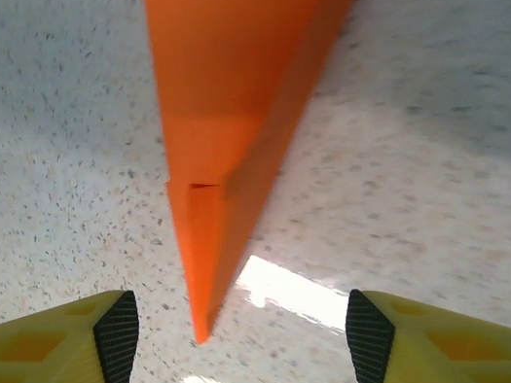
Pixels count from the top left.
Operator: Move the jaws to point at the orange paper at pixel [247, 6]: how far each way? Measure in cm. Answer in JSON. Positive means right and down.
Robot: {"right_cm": 0.3, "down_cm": -6.3}
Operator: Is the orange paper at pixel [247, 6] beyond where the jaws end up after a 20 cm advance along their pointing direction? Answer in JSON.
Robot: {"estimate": false}
